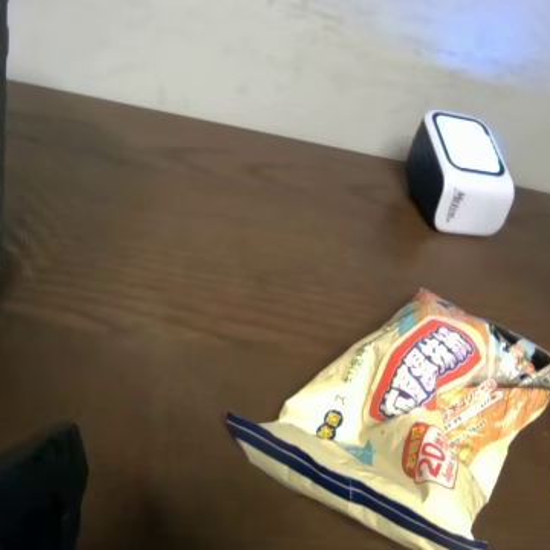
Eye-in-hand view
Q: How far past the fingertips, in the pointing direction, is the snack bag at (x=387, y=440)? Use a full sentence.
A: Projected onto the approach axis, the distance from the fingertips to the snack bag at (x=387, y=440) comes to 4.7 inches.
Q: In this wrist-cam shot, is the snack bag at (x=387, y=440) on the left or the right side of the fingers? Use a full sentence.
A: To reach the snack bag at (x=387, y=440), the hand has to go right.
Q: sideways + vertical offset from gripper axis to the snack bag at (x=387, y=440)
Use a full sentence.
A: To center the snack bag at (x=387, y=440) on the tool axis, the gripper moves 1.4 inches right and 4.5 inches down.
